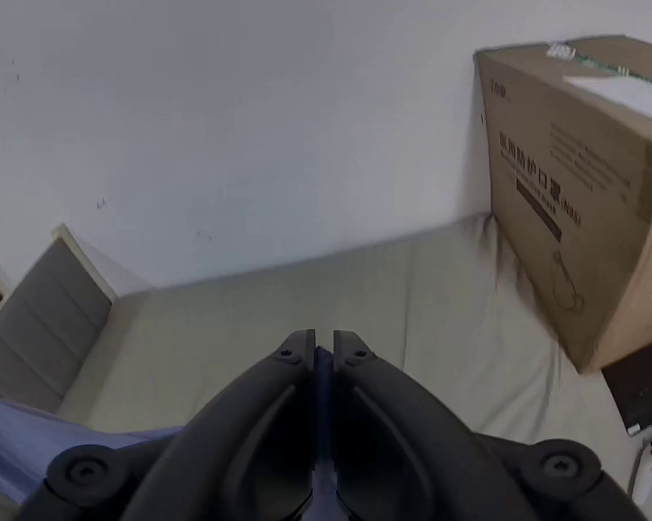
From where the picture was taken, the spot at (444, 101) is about 30 inches away.
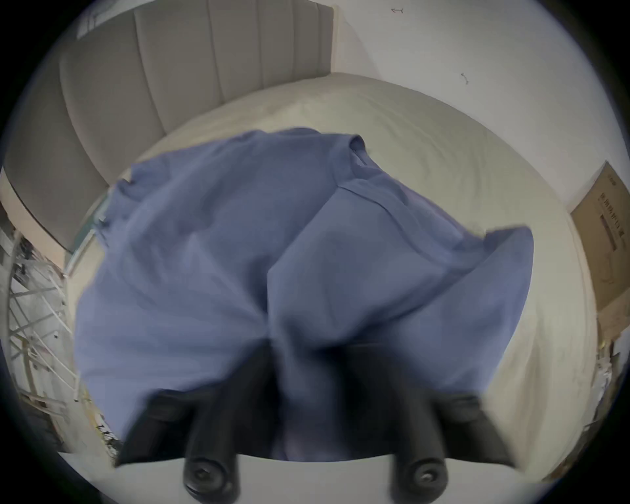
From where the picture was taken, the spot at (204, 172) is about 7 inches away.
